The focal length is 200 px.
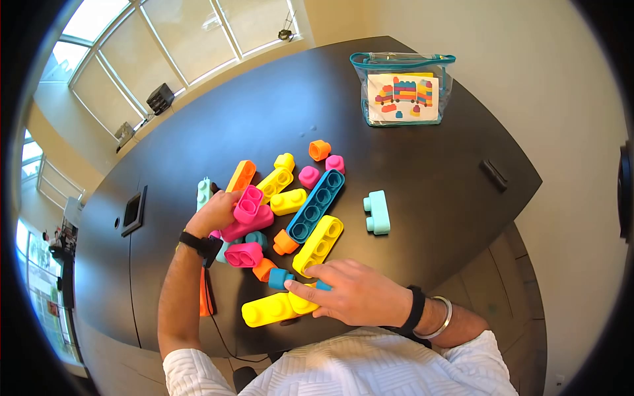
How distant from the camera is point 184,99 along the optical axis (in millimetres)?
1767

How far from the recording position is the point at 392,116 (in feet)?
1.757

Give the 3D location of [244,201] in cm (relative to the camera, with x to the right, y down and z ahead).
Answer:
(-16.3, 1.8, 40.2)

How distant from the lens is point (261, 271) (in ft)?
1.275

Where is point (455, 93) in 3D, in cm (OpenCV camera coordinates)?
(45.1, -33.7, 52.4)

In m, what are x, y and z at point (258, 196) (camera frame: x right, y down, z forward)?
(-0.143, 0.009, 0.440)

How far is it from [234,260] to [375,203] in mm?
322

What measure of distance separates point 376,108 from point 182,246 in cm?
57.6

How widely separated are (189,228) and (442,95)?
72.7cm

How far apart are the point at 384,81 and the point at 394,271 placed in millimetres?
574

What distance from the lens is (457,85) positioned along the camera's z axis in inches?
21.52

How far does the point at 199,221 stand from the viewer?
1.047ft

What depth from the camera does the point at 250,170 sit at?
548 mm

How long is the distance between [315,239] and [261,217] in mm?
130

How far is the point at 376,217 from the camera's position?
0.399 m

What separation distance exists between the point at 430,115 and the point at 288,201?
0.472 m

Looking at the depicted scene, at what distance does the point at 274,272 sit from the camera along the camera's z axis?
377 millimetres

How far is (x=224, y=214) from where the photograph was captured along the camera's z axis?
0.369 metres
